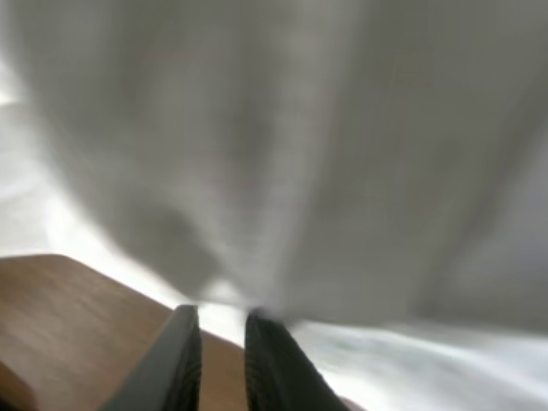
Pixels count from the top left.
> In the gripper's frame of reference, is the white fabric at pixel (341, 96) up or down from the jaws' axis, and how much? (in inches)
up 1.8
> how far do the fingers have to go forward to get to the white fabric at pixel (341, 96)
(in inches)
0.6
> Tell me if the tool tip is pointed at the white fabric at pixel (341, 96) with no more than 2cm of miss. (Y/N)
N
